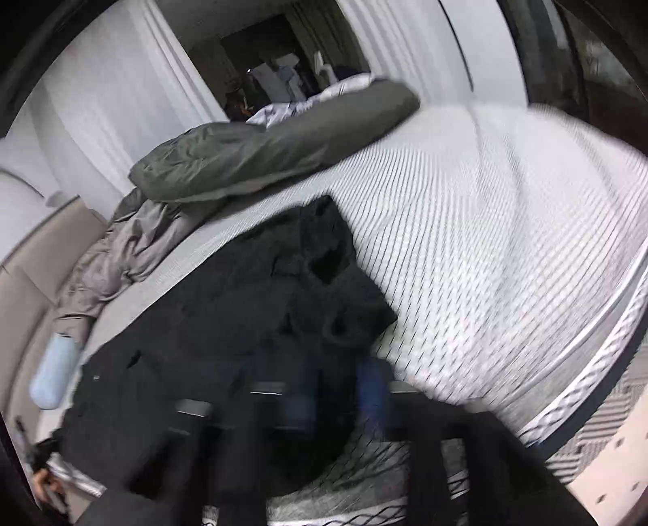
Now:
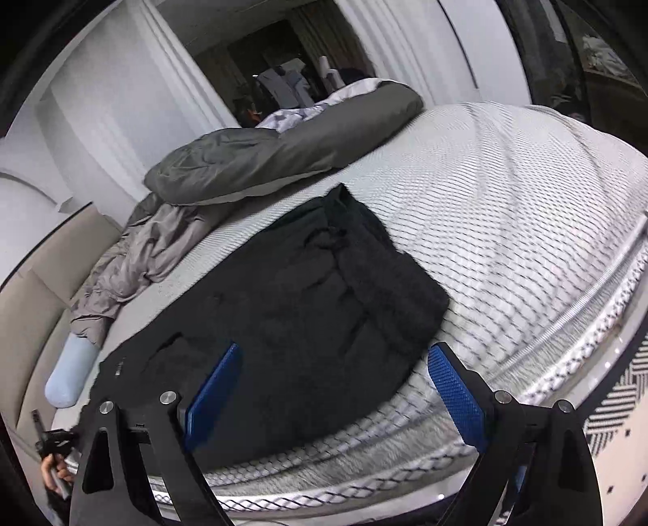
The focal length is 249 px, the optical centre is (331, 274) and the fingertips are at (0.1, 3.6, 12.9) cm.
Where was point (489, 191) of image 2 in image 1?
[492, 199]
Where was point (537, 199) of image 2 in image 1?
[544, 210]
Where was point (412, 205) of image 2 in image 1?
[405, 212]
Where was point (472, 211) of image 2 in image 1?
[472, 220]
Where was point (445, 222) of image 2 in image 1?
[442, 231]
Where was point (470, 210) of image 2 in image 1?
[470, 218]
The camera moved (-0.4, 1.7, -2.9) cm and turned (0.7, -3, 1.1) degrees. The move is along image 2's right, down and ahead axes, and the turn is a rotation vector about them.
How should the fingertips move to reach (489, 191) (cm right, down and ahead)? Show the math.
In image 1: (492, 199)
Lens distortion: too large to triangulate
Depth by eye ≈ 24.5 cm
Right of the camera ≈ 19.2 cm
Down from the camera ≈ -10.0 cm
Offset = (right, down, depth) − fingertips = (19.2, -10.0, 24.5) − (0.1, 3.6, 12.9) = (19.1, -13.6, 11.6) cm
Between the fingers? no
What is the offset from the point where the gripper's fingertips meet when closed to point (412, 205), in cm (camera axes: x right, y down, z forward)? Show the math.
In image 1: (405, 212)
Lens distortion: small
With the camera's turn undone = (405, 212) rotated by (-0.7, 3, -1.1) degrees = (418, 213)
Parallax in y = 213 − 205 = 8 px, too small to triangulate
Depth by eye ≈ 30.9 cm
Right of the camera ≈ 10.8 cm
Down from the camera ≈ -9.1 cm
Offset = (right, down, depth) − fingertips = (10.8, -9.1, 30.9) − (0.1, 3.6, 12.9) = (10.7, -12.7, 18.0) cm
Between the fingers? no
